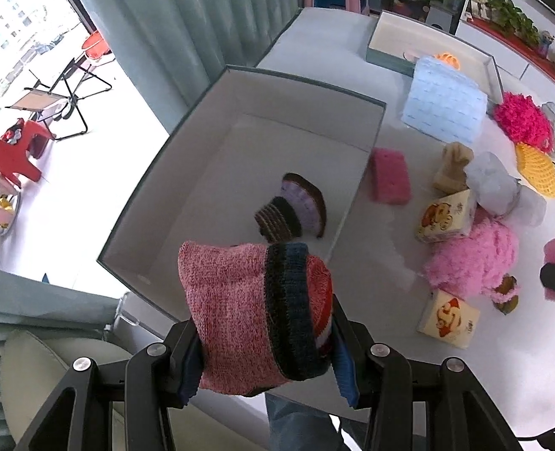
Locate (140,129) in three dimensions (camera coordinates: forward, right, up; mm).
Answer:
(1176, -717, 515)

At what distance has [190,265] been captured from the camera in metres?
0.094

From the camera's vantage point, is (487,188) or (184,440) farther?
(184,440)

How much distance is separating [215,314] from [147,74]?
816 millimetres

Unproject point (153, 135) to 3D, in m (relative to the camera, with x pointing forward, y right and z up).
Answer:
(1.145, -0.614, 0.456)

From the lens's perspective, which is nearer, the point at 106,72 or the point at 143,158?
the point at 143,158

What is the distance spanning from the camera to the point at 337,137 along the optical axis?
326 mm

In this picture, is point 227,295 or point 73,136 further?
point 73,136

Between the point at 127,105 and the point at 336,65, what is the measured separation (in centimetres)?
140.1

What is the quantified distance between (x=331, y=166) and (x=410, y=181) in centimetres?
11.1

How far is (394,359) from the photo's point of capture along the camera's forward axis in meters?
0.068

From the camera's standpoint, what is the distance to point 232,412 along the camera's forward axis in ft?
2.313

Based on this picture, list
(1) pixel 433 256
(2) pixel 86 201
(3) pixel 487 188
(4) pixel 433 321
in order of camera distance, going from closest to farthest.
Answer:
(3) pixel 487 188 → (4) pixel 433 321 → (1) pixel 433 256 → (2) pixel 86 201

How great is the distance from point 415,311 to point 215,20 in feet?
3.478

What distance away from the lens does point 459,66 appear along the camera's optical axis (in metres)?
0.333

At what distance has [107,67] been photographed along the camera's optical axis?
141.6 cm

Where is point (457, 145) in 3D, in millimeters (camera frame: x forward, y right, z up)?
(266, 232, 104)

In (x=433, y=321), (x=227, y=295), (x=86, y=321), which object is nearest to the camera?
(x=227, y=295)

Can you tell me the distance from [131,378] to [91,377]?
14 mm

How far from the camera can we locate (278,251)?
0.305ft

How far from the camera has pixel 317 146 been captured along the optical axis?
0.338 metres

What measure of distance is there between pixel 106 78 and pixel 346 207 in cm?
208.5

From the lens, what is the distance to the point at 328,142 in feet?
1.112
